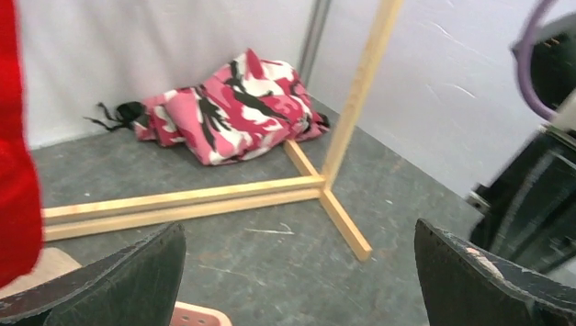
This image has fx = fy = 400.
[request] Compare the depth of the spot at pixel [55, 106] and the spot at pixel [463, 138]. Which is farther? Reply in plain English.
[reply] Of the spot at pixel [55, 106] and the spot at pixel [463, 138], the more distant from the viewpoint is the spot at pixel [463, 138].
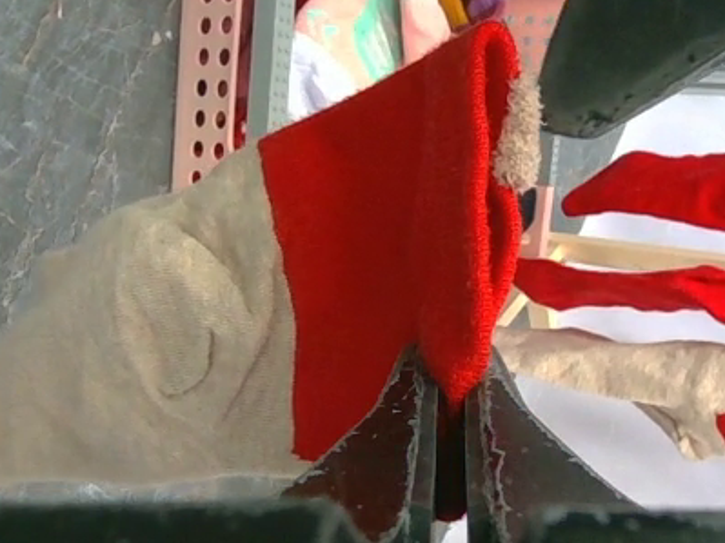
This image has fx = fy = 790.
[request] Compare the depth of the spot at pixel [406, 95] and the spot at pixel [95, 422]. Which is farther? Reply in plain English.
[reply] Of the spot at pixel [406, 95] and the spot at pixel [95, 422], the more distant from the viewpoint is the spot at pixel [95, 422].
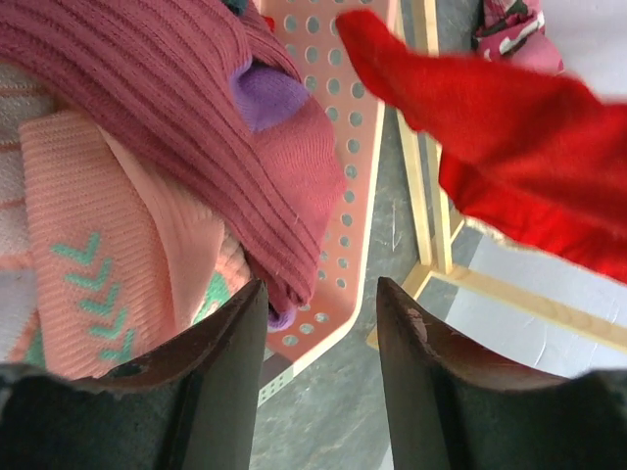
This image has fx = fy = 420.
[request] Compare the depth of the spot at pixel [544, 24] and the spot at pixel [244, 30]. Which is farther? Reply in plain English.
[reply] Of the spot at pixel [544, 24] and the spot at pixel [244, 30], the more distant from the viewpoint is the spot at pixel [544, 24].
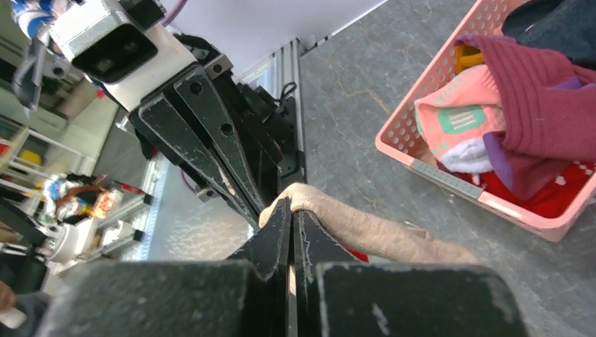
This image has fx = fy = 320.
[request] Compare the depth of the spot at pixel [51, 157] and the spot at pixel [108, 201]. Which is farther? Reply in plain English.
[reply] Of the spot at pixel [51, 157] and the spot at pixel [108, 201], the more distant from the viewpoint is the spot at pixel [51, 157].
